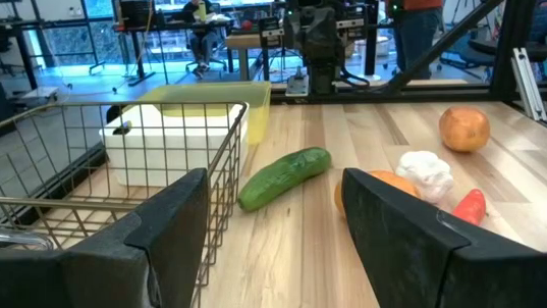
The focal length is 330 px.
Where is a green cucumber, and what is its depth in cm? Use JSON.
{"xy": [304, 164], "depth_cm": 43.0}
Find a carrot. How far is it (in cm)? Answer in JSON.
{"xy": [469, 211], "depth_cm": 33.0}
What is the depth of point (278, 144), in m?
0.56
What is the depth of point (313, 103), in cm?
74.5
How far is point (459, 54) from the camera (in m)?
3.24
